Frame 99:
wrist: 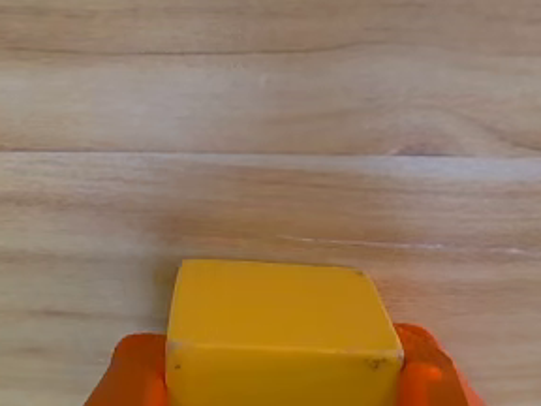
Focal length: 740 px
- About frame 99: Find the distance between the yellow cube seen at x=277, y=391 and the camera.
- 122mm
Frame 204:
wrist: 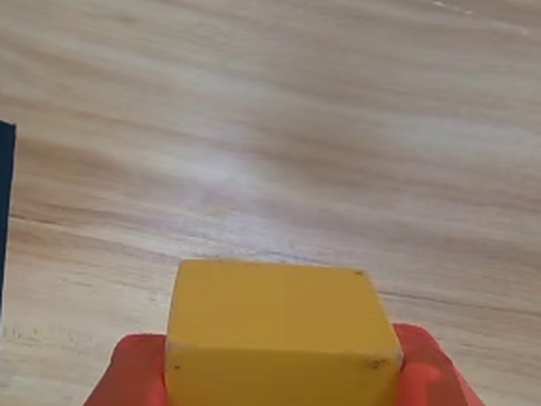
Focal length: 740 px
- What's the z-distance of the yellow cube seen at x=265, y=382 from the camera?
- 123mm
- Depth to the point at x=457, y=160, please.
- 265mm
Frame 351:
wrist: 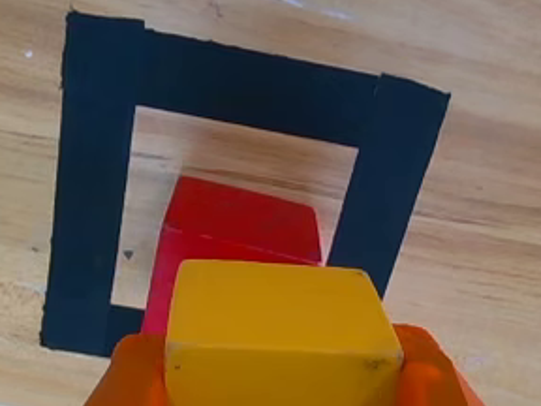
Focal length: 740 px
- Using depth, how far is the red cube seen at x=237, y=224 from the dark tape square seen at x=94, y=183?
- 50mm
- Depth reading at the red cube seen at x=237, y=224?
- 186mm
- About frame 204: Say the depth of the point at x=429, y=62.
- 258mm
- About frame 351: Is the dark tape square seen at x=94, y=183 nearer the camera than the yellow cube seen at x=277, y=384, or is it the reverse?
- The yellow cube
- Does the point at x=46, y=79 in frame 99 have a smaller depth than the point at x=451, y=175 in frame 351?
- Yes
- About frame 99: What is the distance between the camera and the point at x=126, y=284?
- 155mm
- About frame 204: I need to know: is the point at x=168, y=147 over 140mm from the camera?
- Yes
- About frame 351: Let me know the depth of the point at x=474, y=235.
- 218mm
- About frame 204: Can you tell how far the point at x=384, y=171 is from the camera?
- 267mm
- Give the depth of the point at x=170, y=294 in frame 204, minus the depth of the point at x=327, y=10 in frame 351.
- 85mm
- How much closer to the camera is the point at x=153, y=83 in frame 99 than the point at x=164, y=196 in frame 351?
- 70mm
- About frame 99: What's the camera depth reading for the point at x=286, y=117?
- 145mm
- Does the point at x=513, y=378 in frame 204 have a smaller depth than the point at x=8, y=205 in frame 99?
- No
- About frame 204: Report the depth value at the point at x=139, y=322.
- 285mm
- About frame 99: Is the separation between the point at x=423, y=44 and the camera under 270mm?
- Yes
